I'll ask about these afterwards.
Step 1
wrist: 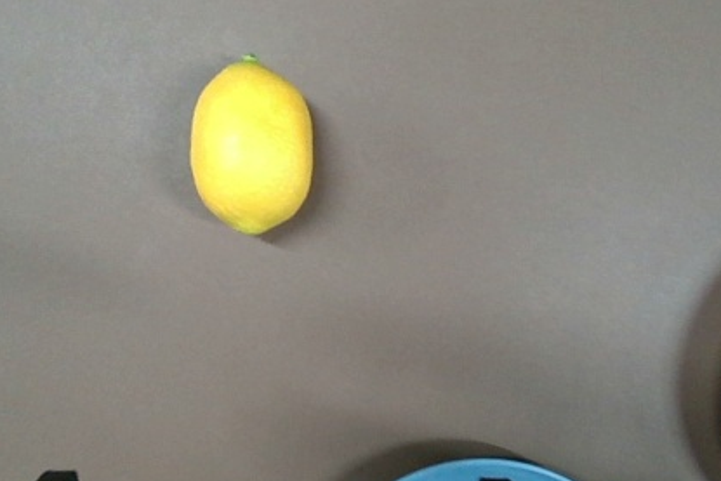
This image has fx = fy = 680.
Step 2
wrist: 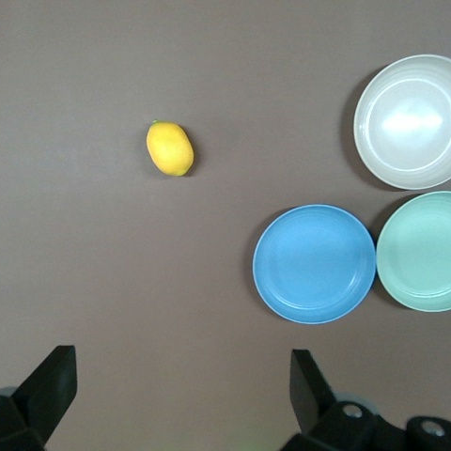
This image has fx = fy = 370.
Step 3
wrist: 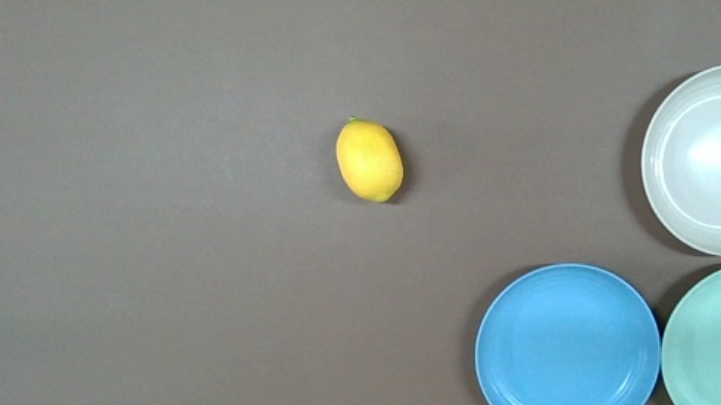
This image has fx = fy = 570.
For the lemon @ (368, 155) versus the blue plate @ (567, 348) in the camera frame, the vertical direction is up.
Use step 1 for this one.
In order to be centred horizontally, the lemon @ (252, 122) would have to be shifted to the right.
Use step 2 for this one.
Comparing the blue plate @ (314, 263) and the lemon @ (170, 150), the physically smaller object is the lemon.
